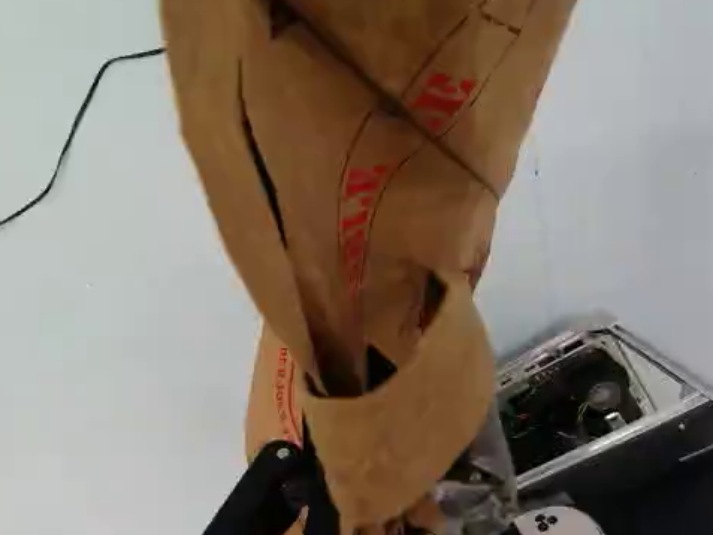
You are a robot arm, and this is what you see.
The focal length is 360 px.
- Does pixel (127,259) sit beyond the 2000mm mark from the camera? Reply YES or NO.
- NO
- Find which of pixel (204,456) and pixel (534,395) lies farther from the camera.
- Pixel (204,456)
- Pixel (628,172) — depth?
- 630mm
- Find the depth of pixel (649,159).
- 623mm
